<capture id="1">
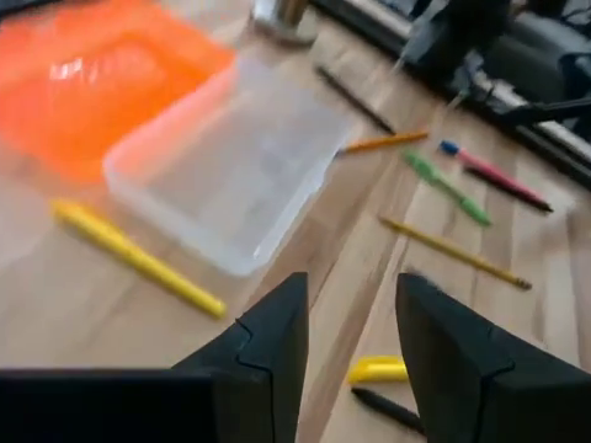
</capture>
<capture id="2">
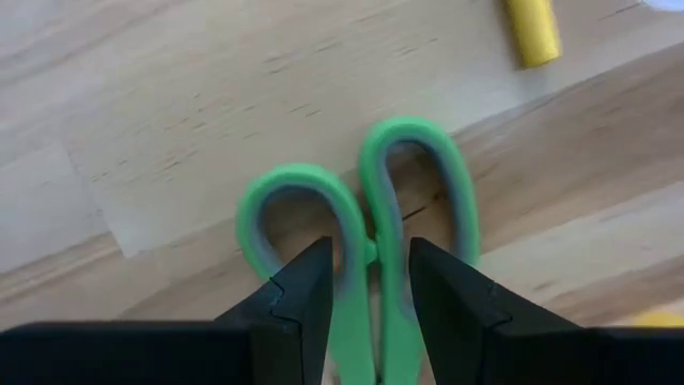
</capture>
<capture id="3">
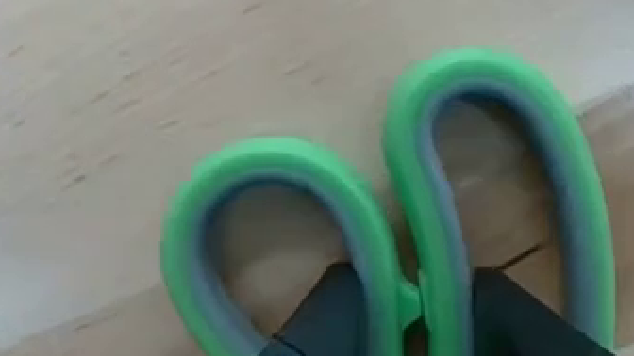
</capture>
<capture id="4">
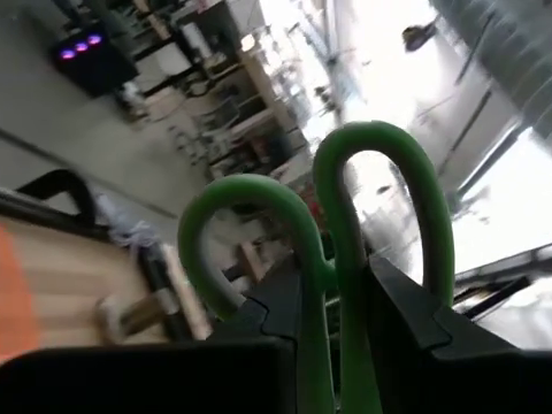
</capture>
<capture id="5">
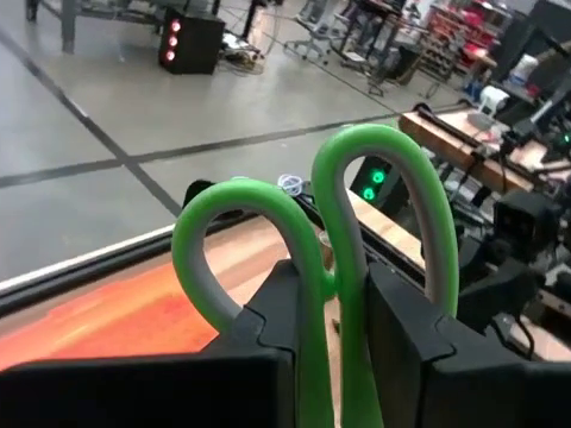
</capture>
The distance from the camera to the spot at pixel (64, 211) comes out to 1.79 meters.
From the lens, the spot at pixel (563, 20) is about 2.72 meters away.
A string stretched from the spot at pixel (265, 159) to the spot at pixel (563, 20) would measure 2.43 meters.
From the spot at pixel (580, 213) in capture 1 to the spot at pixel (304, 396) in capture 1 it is 0.53 meters.
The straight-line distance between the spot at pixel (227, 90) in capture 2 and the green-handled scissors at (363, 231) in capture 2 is 0.06 meters.
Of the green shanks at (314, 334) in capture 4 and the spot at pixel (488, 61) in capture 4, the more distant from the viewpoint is the spot at pixel (488, 61) in capture 4.
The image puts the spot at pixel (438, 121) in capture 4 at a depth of 3.52 meters.
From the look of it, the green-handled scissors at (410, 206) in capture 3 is 0.10 meters from the camera.
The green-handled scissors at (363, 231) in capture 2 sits 0.11 meters from the camera.
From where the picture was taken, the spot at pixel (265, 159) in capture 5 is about 2.81 meters away.
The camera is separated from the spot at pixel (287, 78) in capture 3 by 0.10 meters.
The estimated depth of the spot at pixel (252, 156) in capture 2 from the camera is 0.11 meters.
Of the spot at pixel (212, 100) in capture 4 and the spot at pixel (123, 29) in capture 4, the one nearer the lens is the spot at pixel (123, 29) in capture 4.
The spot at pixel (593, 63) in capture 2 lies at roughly 0.11 meters from the camera.
